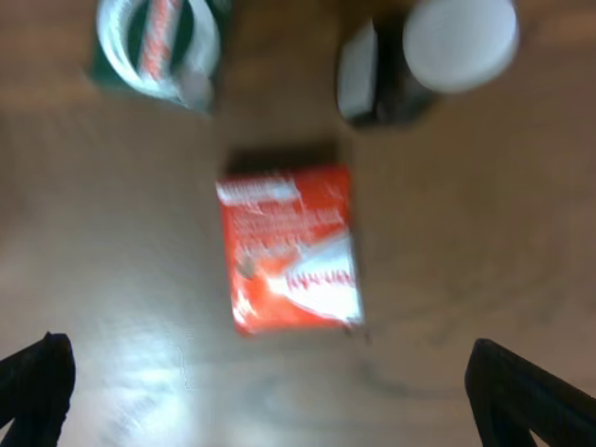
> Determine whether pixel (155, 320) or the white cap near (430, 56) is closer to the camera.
white cap near (430, 56)
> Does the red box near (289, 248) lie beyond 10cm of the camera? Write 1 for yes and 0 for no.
1
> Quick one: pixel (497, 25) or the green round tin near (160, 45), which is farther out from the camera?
green round tin near (160, 45)
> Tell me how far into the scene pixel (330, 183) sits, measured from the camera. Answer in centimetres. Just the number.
20.9
